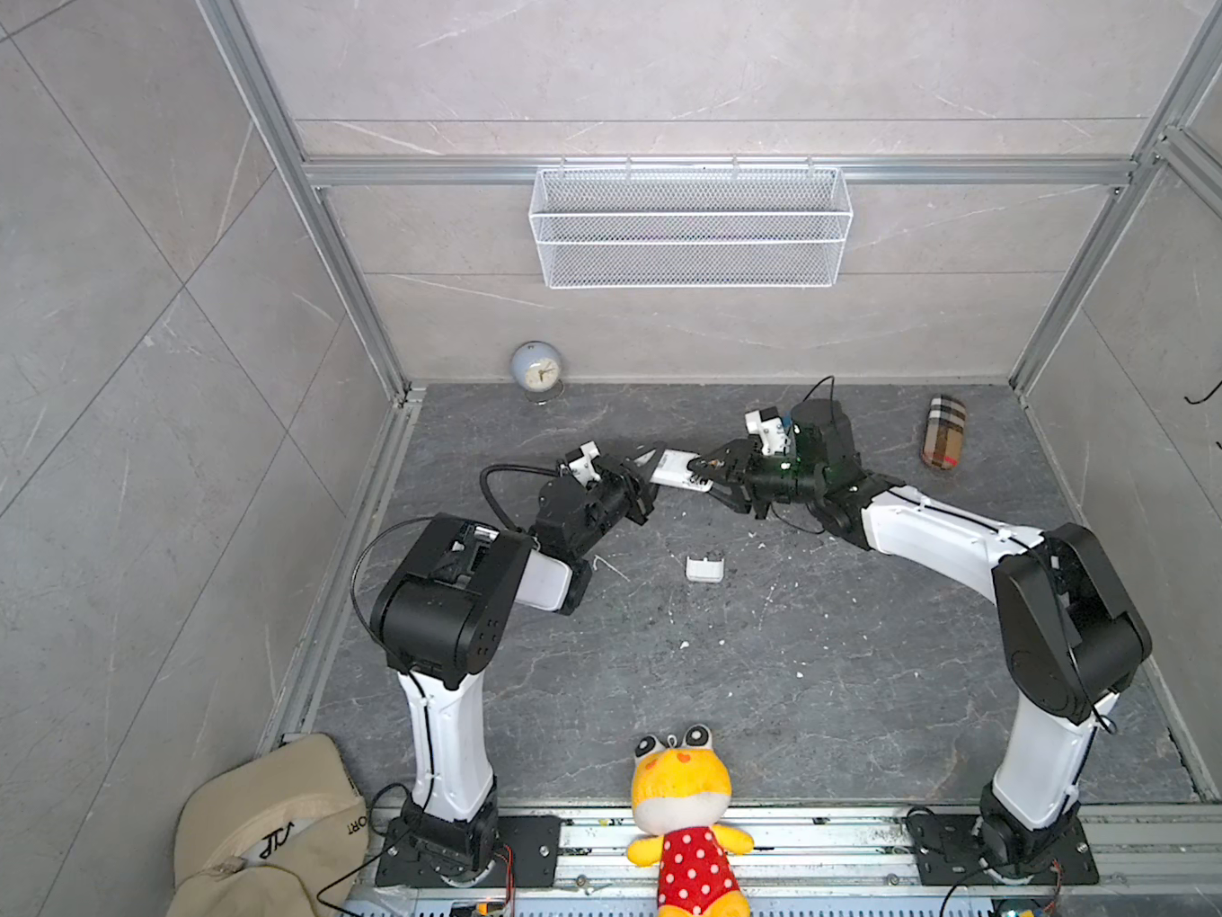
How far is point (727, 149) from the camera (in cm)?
92.8
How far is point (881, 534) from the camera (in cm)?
67.1
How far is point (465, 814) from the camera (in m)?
0.632
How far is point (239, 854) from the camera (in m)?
0.740
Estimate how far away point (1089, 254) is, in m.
1.036
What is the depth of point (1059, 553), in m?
0.545
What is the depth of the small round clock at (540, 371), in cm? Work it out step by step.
Physical span ≈ 12.0 cm
Edges: (521, 343), (558, 399)
Span in pixels = √((558 - 521)² + (399 - 343)²) = 67 px
Focal length ≈ 650 px
Depth = focal length × physical span / span in pixels = 650 × 12.0 / 67 = 116.4 cm
